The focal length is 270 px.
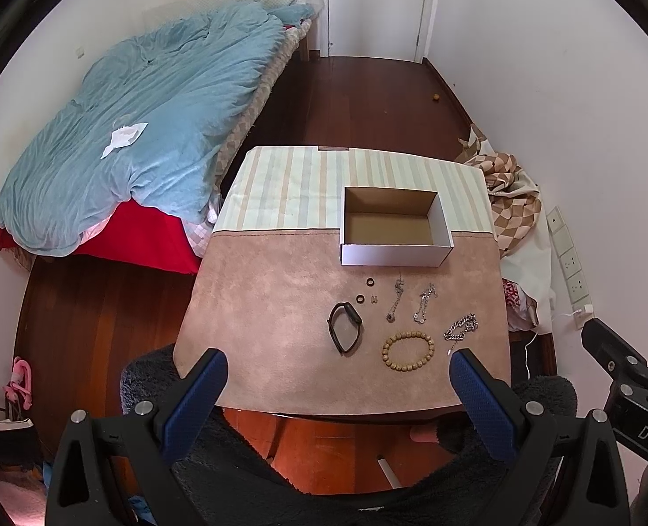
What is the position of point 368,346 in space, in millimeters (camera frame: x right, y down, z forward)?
(68, 128, 398)

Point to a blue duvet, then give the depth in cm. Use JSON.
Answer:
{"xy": [137, 140], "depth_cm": 43.7}

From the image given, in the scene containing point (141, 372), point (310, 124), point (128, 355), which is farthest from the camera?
point (310, 124)

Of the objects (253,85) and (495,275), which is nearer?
(495,275)

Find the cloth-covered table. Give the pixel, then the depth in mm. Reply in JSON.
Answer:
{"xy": [269, 316], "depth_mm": 426}

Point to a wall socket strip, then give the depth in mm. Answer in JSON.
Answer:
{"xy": [569, 259], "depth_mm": 635}

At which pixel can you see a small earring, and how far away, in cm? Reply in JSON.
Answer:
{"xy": [374, 299], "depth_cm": 43.1}

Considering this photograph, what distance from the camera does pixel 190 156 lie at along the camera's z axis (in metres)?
0.487

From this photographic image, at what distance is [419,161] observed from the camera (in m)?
0.588

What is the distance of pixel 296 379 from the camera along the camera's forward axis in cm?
37.8

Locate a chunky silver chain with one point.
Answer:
[461,327]

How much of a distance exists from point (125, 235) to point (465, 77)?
1.944m

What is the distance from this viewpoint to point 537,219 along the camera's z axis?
2.358ft

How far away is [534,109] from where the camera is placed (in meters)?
0.717

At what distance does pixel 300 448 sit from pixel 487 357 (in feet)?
1.966

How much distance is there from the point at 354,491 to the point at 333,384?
55.1cm

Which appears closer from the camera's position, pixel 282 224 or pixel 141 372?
pixel 141 372

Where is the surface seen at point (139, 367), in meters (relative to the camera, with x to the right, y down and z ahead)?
(-0.308, 0.170, 0.348)

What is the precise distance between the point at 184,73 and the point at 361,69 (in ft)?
5.355

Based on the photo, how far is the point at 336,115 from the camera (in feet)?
4.656

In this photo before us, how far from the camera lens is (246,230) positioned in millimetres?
507

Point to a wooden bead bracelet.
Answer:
(408, 352)

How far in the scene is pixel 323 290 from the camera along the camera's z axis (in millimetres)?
445
